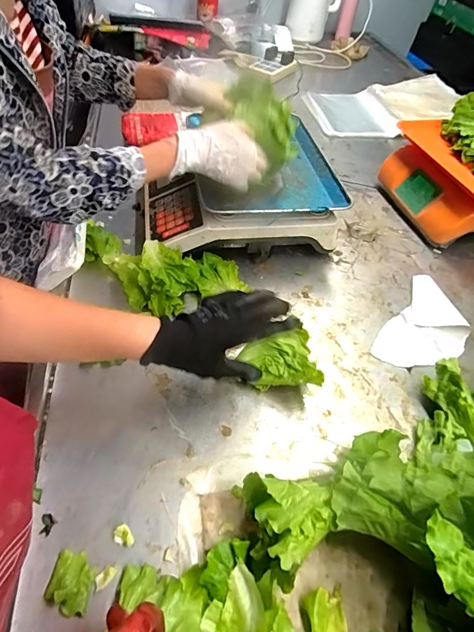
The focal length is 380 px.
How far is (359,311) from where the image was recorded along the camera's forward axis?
1.988ft

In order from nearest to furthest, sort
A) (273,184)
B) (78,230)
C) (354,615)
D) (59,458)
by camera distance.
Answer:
1. (354,615)
2. (59,458)
3. (78,230)
4. (273,184)

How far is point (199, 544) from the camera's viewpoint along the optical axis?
39.9cm

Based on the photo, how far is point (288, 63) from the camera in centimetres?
117.9

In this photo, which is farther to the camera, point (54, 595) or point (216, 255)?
point (216, 255)

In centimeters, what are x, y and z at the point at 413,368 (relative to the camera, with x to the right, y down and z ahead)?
(23.8, 6.5, 55.2)

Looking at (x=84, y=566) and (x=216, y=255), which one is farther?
(x=216, y=255)

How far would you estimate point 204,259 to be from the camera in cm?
61.2

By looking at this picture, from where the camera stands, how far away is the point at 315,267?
65.1cm

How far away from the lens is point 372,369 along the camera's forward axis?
545 millimetres

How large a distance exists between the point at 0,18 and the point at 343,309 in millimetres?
556

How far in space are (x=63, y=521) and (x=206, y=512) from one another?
0.143 metres

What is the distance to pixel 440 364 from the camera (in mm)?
493

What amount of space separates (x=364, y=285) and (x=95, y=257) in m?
0.443

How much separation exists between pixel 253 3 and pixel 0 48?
1.321 meters

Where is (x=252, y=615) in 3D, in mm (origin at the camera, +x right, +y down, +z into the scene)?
(11, 250, 357)

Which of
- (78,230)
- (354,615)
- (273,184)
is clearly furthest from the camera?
(273,184)

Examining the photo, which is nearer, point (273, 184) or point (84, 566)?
point (84, 566)

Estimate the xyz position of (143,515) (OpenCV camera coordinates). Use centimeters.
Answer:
(-9.7, 19.8, 40.4)

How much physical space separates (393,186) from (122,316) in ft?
2.169

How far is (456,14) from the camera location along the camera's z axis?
135.6 cm

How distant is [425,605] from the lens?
1.223ft

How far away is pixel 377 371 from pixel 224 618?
0.331 metres
